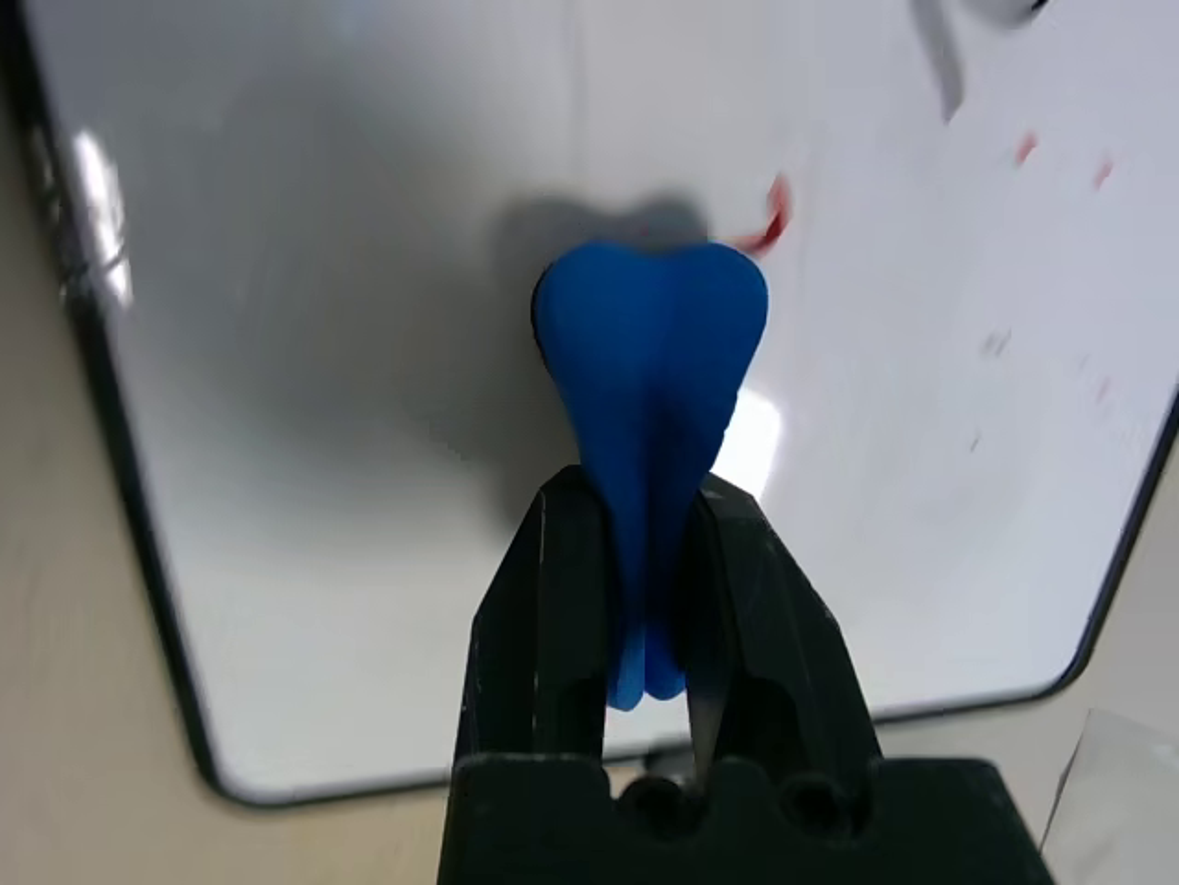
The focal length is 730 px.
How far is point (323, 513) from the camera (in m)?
0.141
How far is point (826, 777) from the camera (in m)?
0.065
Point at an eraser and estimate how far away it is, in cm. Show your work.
Pixel: (647, 388)
Endpoints: (650, 253), (650, 694)
Apparent size = 694 - 253 = 441 px
Real size ≈ 6.8 cm
Distance = focal length · real size / apparent size = 730 · 6.8 / 441 = 11.3 cm
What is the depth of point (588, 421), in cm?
11.0
